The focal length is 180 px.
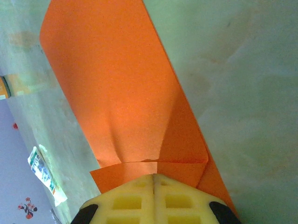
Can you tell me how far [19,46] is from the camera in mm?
215

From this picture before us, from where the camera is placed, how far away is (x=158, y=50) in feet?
0.219

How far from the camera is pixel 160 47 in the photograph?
0.215 feet

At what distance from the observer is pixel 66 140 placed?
19.4 centimetres

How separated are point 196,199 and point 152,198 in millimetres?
16

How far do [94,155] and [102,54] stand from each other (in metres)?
0.086

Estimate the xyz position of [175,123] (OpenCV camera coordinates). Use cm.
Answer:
(1.0, 0.4, 7.2)

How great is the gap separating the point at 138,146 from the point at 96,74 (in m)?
0.047

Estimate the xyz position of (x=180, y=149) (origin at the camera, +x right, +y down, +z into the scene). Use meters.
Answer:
(0.012, 0.015, 0.074)

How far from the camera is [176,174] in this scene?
0.081 meters

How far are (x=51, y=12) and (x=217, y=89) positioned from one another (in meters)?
0.123

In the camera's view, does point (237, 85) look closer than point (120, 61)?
Yes

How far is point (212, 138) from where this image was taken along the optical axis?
0.062 meters

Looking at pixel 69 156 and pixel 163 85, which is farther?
pixel 69 156

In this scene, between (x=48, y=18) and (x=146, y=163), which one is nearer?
(x=146, y=163)

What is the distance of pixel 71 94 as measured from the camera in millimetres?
140

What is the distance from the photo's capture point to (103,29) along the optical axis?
0.281 feet
